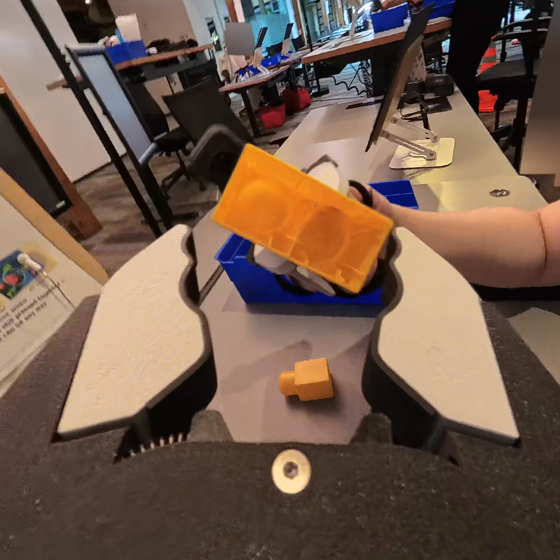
(1) From where the camera sits, does the grey table seen at (533, 330) lie nearer than the spot at (183, 141)? Yes or no?
Solution: yes
(2) Compute the depth of the blue bin seen at (265, 284) in camera coordinates. Roughly is fine. Use a full sentence.
Solution: The blue bin seen at (265, 284) sits 0.49 m from the camera.
(3) Determine the distance from the grey table seen at (533, 330) to the small one-stud orange block seen at (305, 379). Roughly is fine. Use a full sentence.
Solution: The grey table seen at (533, 330) and the small one-stud orange block seen at (305, 379) are 0.27 m apart.
(4) From this vantage point, how far off is the spot at (95, 357)? Roughly is fine. Use a full sentence.
Solution: The camera sees the spot at (95, 357) at a depth of 0.08 m.
(5) How far is the small one-stud orange block seen at (305, 379) beyond the two-stud orange block seen at (302, 223) as seen from the camera? Roughly is fine. Use a full sentence.
Solution: The extra depth of the small one-stud orange block seen at (305, 379) over the two-stud orange block seen at (302, 223) is 0.24 m.
(6) Is it the bare forearm seen at (492, 247) or the spot at (453, 302) that's farther from the camera? Use a full sentence.
Solution: Out of the bare forearm seen at (492, 247) and the spot at (453, 302), the one further from the camera is the bare forearm seen at (492, 247).
(7) Which object has the greater depth, the spot at (186, 213) or the spot at (417, 411)? Use a full sentence.
Solution: Comparing how far the spot at (186, 213) and the spot at (417, 411) are from the camera, the farther is the spot at (186, 213).
(8) how far away is the spot at (4, 59) from the camera in this shot
Roughly is fine. Use a full sentence.
Solution: The spot at (4, 59) lies at roughly 3.85 m from the camera.
